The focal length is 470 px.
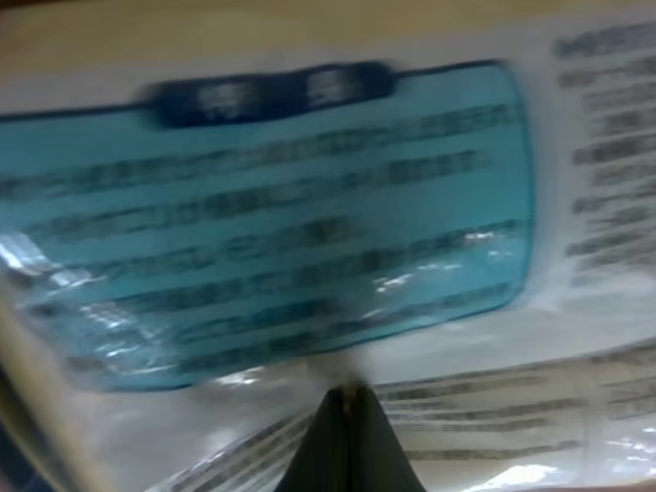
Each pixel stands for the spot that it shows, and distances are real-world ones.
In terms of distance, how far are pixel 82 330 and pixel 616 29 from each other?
130 mm

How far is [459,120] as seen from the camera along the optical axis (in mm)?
96

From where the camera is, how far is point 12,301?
98 millimetres

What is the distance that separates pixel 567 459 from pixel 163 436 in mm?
110

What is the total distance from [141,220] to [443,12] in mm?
72

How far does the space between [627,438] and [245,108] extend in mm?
139

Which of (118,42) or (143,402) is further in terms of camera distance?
(143,402)

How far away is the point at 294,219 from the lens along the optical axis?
0.325ft

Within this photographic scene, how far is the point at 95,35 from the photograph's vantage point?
0.085m

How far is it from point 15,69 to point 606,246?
13.1cm

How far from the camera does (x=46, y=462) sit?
116 mm

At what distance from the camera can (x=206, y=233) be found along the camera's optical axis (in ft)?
0.321

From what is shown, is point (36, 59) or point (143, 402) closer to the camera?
point (36, 59)

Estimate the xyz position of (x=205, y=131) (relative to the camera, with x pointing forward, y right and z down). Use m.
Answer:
(0.091, -0.023, -0.022)

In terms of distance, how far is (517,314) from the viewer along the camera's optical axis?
0.117m

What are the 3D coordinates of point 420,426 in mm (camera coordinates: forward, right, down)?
(122, 25, 48)

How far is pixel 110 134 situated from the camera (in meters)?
0.090

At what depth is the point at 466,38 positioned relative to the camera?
0.091 m

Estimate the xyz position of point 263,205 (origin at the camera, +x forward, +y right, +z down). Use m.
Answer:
(0.097, -0.013, -0.008)

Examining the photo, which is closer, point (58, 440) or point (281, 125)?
point (281, 125)
